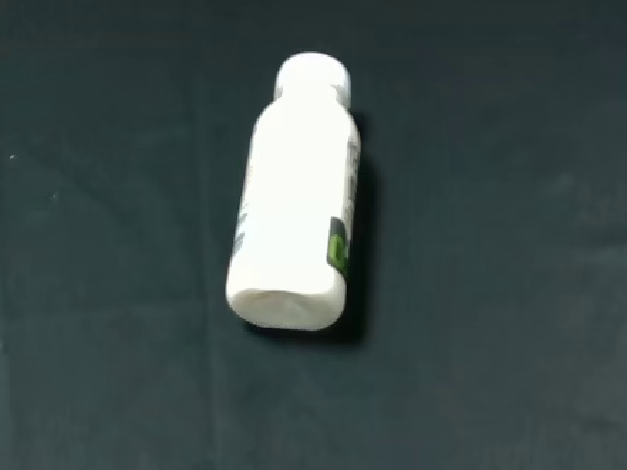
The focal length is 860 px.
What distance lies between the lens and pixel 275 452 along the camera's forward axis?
39.9 cm

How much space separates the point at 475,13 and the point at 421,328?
0.749 ft

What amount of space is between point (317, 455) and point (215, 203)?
0.152 meters

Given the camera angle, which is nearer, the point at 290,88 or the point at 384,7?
the point at 290,88

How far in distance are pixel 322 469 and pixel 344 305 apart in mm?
85

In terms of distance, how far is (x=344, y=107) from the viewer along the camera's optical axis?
476 millimetres

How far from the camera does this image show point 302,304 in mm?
405

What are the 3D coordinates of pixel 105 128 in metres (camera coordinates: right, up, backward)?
(-0.122, 0.063, -0.504)

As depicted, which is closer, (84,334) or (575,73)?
(84,334)

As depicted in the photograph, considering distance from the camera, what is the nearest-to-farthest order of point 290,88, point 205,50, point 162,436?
point 162,436 < point 290,88 < point 205,50

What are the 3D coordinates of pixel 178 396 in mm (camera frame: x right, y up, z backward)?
(-65, -78, -413)

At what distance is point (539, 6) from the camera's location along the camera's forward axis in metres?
0.558

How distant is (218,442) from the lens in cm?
40.1

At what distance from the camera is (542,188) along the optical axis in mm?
482

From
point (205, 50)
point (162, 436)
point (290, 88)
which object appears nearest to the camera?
point (162, 436)

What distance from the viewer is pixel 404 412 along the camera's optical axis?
1.346ft

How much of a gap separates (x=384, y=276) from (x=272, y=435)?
10.3cm

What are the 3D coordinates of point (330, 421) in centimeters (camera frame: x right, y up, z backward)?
(0.8, -8.8, -40.7)

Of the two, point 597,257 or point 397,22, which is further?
point 397,22

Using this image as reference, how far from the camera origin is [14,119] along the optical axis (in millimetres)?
507

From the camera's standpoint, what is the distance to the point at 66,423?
1.329 ft

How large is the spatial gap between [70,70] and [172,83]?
2.54 inches

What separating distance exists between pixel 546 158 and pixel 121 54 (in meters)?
0.263
